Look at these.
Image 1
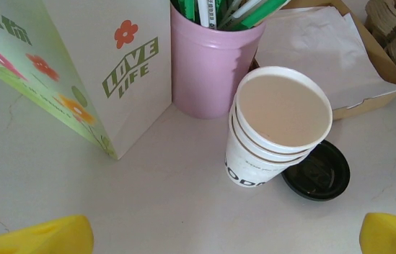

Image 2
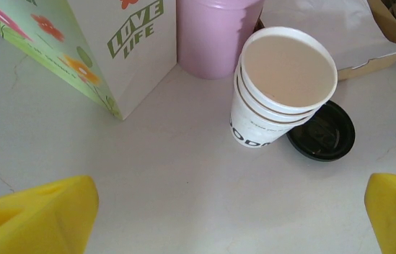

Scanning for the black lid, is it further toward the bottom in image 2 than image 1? no
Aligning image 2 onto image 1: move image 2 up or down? down
